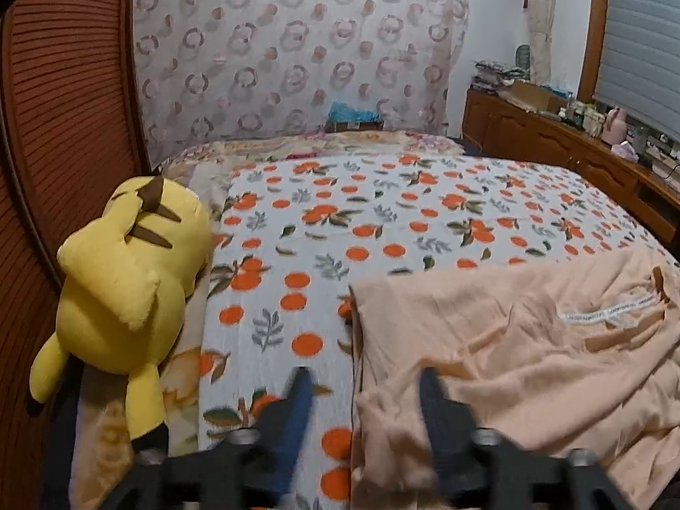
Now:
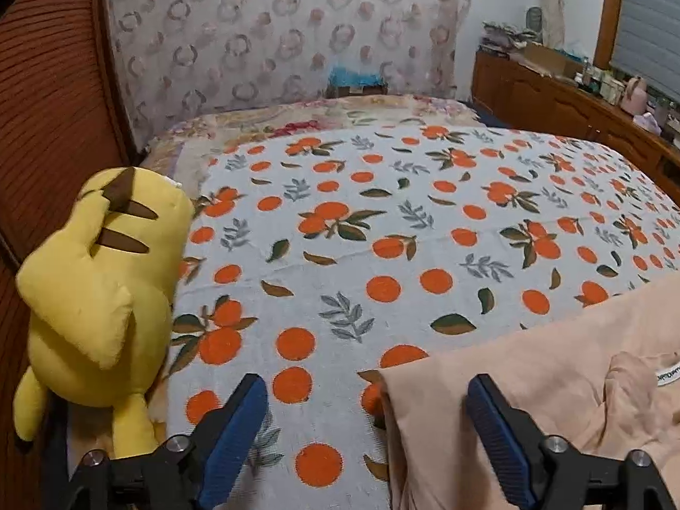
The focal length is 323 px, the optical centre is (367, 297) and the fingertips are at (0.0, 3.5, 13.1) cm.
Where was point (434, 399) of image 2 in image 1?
[380, 296]
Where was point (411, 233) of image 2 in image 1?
[380, 223]
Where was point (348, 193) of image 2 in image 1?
[338, 199]
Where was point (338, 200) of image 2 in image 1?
[330, 203]
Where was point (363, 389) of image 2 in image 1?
[339, 305]
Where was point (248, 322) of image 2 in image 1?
[266, 268]
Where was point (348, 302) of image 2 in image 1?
[333, 260]
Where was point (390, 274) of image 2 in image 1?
[363, 245]
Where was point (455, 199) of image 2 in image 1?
[416, 204]
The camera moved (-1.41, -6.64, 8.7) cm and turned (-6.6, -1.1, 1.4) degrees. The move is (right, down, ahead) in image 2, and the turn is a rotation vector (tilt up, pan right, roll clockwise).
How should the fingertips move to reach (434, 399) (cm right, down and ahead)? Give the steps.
Same point in image 1: (380, 296)
Lens distortion: small
Without the rotation = (380, 296) rotated by (6.6, 1.1, -1.4) degrees = (386, 258)
Parallax in y = 258 - 399 = -141 px
Pixels from centre = 258 - 297 = -39 px
Depth = (focal length * move down - pixels from centre * move ahead) / parallax = (323 * (-6.64) - (-39) * 8.7) / (-141) = (-2144.72 - (-339.3)) / (-141) = -1805.42 / (-141) = 12.8 cm
Right of the camera ≈ 2.8 cm
Down from the camera ≈ 4.2 cm
From the fingertips = (right, down, depth) - fingertips = (2.8, 4.2, 12.8) - (0.0, 3.5, 13.1) = (2.8, 0.7, -0.3) cm
Between the fingers? maybe
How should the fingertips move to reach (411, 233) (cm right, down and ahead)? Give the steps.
Same point in image 1: (380, 223)
Lens distortion: small
Without the rotation = (380, 223) rotated by (6.6, 1.1, -1.4) degrees = (384, 182)
Parallax in y = 182 - 233 = -51 px
Pixels from centre = 182 - 297 = -115 px
Depth = (focal length * move down - pixels from centre * move ahead) / parallax = (323 * (-6.64) - (-115) * 8.7) / (-51) = (-2144.72 - (-1000.5)) / (-51) = -1144.22 / (-51) = 22.4 cm
Right of the camera ≈ 3.1 cm
Down from the camera ≈ -4.6 cm
From the fingertips = (right, down, depth) - fingertips = (3.1, -4.6, 22.4) - (0.0, 3.5, 13.1) = (3.1, -8.1, 9.3) cm
Between the fingers? no
